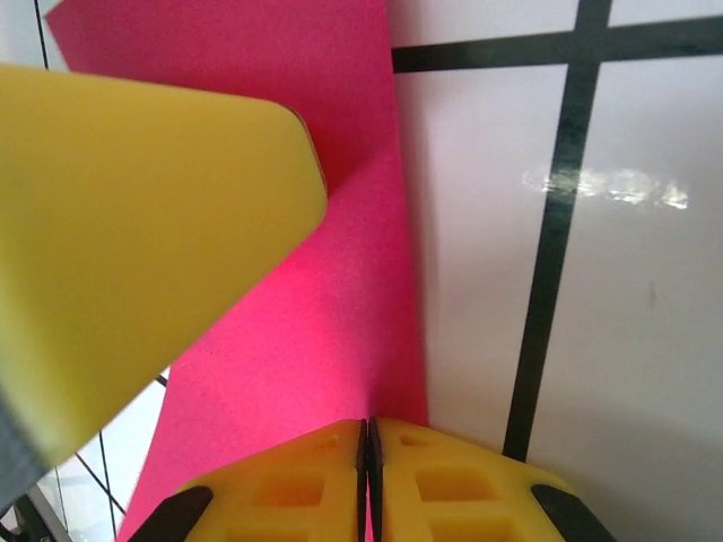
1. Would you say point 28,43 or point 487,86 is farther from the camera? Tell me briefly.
point 28,43
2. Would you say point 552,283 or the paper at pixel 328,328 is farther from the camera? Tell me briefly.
the paper at pixel 328,328
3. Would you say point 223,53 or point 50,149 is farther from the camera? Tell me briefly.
point 223,53
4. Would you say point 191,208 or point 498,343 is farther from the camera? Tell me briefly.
point 498,343
